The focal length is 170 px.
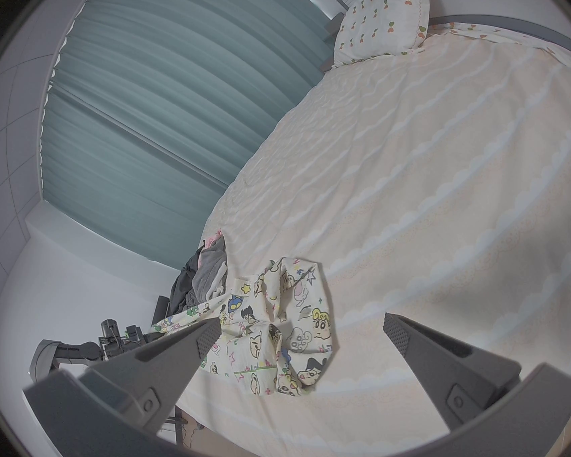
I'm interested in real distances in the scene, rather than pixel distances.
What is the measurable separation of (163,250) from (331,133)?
8.129ft

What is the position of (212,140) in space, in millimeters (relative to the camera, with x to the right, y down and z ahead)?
(-644, -766, 1367)

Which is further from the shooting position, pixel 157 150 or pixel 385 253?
pixel 157 150

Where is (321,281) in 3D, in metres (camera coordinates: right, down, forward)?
(0.053, 0.078, 0.246)

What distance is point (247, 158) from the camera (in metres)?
1.53

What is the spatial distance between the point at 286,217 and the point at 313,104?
0.63 metres

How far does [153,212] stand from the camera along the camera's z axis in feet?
5.59

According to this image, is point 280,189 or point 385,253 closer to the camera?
point 385,253

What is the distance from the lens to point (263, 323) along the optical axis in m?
0.26

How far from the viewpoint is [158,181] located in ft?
4.93

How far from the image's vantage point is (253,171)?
945 mm

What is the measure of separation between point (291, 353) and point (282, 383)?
4.4 cm

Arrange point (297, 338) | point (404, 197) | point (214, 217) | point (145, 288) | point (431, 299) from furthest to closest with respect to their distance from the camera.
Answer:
point (145, 288) > point (214, 217) > point (297, 338) > point (404, 197) > point (431, 299)

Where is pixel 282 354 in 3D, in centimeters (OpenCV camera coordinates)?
(-0.7, 17.6, 21.0)

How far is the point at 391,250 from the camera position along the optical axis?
18.3 centimetres

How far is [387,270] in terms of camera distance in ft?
0.58

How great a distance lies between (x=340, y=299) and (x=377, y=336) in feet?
0.23

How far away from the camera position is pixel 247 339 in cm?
25.0

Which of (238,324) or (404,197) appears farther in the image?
(238,324)

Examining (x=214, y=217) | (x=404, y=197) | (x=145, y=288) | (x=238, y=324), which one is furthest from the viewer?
(x=145, y=288)

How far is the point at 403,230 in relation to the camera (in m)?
0.18

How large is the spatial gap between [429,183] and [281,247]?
0.29 m

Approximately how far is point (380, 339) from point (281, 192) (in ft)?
1.40
